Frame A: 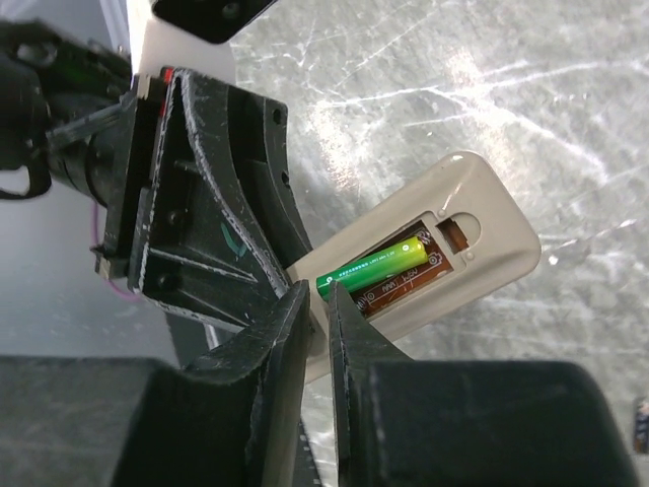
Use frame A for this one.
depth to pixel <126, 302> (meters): 0.46
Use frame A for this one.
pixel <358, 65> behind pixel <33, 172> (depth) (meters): 0.16
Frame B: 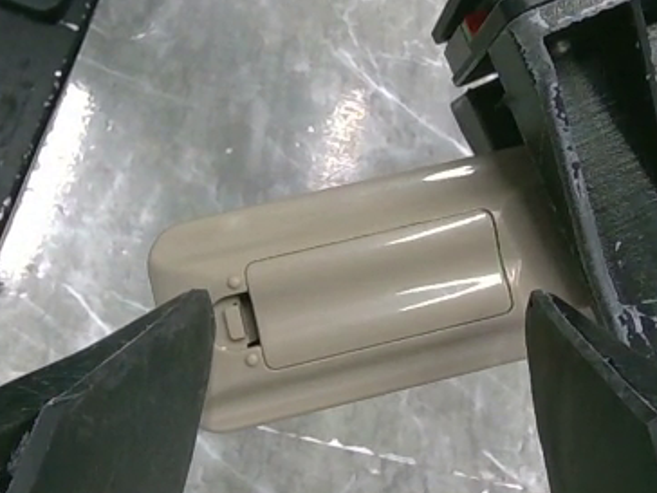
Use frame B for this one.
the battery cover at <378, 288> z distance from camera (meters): 0.16
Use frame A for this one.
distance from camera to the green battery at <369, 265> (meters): 0.15
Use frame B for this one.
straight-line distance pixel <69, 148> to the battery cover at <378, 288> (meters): 0.23
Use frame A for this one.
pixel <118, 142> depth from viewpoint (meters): 0.17
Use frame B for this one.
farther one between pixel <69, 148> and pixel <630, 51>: pixel <69, 148>
